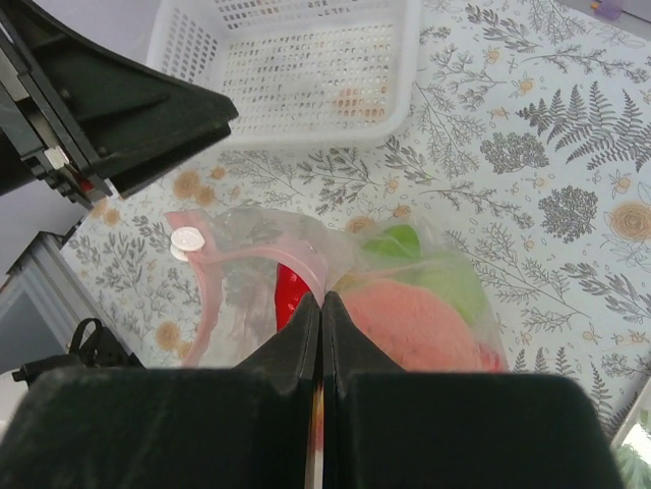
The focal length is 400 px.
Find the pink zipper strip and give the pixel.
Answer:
(267, 255)

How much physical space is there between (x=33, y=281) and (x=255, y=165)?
43.4 cm

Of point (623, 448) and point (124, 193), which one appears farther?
point (623, 448)

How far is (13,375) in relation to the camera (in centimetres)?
41.6

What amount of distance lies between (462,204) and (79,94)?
0.393m

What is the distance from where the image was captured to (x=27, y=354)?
24.75 inches

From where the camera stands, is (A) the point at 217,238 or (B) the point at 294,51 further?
(B) the point at 294,51

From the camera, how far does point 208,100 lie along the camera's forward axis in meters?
0.213

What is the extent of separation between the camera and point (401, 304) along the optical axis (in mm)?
298

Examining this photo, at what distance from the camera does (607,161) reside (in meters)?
0.427

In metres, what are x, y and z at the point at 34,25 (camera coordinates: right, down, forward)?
(-0.132, -0.101, 0.179)

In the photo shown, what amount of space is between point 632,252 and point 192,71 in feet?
1.946

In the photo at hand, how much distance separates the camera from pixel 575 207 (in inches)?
16.85

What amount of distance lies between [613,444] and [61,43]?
20.41 inches

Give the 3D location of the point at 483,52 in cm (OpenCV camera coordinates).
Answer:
(19.7, -24.5, 49.5)

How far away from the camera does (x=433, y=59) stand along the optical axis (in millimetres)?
513

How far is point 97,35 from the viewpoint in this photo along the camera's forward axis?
0.533m

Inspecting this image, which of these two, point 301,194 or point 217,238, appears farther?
point 301,194
